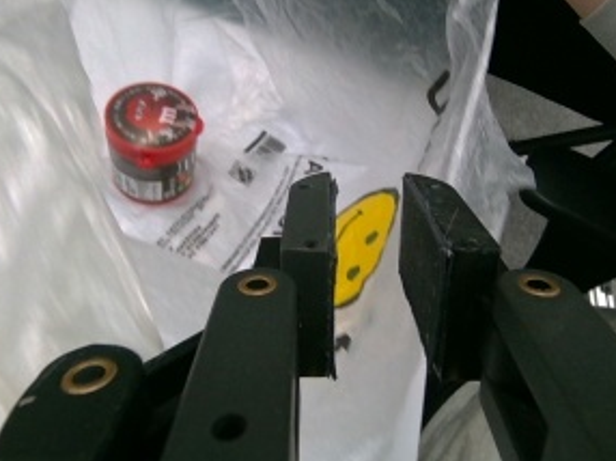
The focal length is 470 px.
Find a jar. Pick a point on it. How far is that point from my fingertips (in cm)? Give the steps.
Where the fingertips would meet: at (362, 215), depth ≈ 11.2 cm
Jar: at (149, 143), depth ≈ 31.9 cm
Forward = object depth - fingertip depth = 31.9 - 11.2 = 20.7 cm
Right of the fingertips ≈ -12.7 cm
Down from the fingertips ≈ -4.6 cm
Total distance = √(forward² + right² + down²) = √(20.7² + (-12.7)² + (-4.6)²) = 24.7 cm
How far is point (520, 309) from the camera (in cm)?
6.6
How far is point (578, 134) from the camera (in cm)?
135.1
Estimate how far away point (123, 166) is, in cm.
33.6
